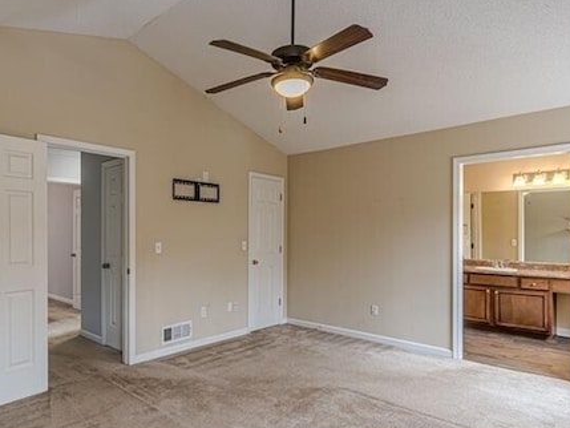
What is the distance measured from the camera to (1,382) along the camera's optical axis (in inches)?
111

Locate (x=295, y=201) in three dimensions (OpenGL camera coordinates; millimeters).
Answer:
(132, 174, -5898)

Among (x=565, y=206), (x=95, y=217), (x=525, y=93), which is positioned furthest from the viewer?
(x=565, y=206)

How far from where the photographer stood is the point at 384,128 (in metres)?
4.82

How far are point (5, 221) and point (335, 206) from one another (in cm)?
381

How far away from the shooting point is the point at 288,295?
591cm

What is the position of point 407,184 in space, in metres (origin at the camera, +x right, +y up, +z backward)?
(1.40, 0.34, -4.88)

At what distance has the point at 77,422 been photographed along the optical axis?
262 cm

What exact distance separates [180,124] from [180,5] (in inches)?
52.4

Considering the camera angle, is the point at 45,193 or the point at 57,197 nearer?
the point at 45,193

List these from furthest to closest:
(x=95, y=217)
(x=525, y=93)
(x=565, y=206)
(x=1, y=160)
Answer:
(x=565, y=206), (x=95, y=217), (x=525, y=93), (x=1, y=160)

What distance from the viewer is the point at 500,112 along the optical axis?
422 cm

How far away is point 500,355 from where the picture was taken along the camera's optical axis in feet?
15.2

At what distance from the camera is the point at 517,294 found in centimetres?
552

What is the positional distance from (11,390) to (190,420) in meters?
1.46

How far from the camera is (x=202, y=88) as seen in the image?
14.9 feet

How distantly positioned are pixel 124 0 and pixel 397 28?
213cm

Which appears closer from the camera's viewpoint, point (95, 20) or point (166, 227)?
point (95, 20)

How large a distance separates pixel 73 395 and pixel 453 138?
4.45 m

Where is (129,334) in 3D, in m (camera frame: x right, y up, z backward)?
(-1.55, -1.20, -3.82)

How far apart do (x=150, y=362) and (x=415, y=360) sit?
2.76 m

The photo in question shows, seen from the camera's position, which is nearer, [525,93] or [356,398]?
[356,398]

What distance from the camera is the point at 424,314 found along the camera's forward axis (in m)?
4.68
